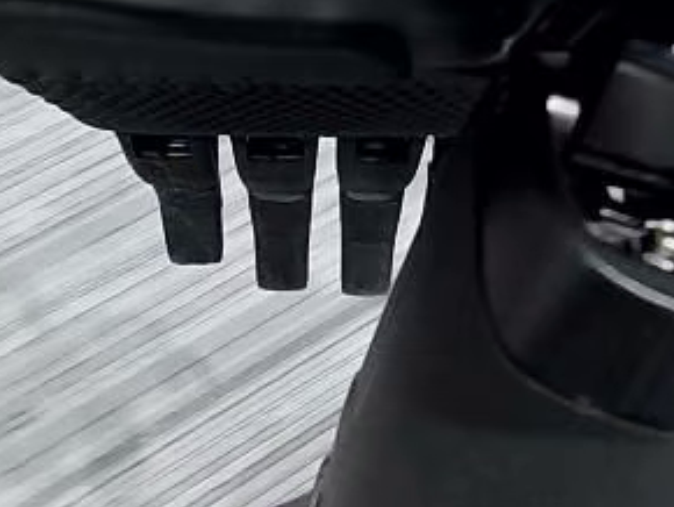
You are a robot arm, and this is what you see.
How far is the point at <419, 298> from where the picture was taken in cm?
About 7.5 centimetres
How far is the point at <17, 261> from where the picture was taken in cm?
About 57.9 centimetres
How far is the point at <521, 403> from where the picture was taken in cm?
About 6.8 centimetres
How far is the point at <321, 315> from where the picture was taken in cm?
About 60.4 centimetres
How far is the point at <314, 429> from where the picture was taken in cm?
About 58.9 centimetres
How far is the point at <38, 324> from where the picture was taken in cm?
About 57.3 centimetres
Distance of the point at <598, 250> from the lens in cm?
About 5.9 centimetres
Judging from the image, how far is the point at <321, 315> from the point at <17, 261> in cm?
About 25.5 centimetres
